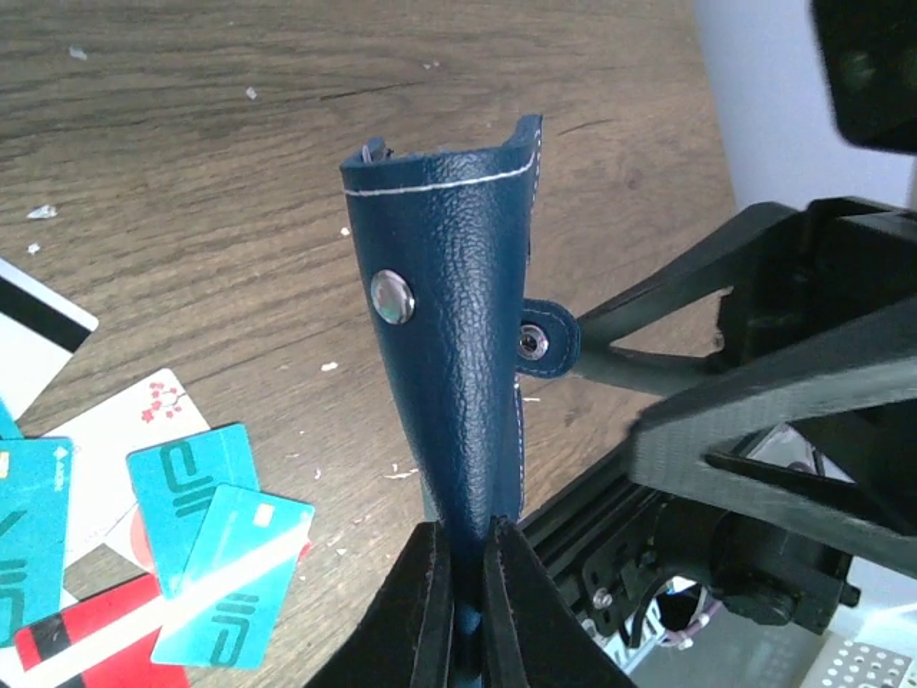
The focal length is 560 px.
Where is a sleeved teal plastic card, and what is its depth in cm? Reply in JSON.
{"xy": [33, 465], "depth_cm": 23.6}
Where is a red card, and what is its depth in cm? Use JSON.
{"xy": [46, 638], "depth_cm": 23.8}
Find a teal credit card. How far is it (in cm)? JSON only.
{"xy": [227, 637], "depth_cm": 28.0}
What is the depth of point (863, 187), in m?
0.540
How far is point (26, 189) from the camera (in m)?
0.239
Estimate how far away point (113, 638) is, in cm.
25.2
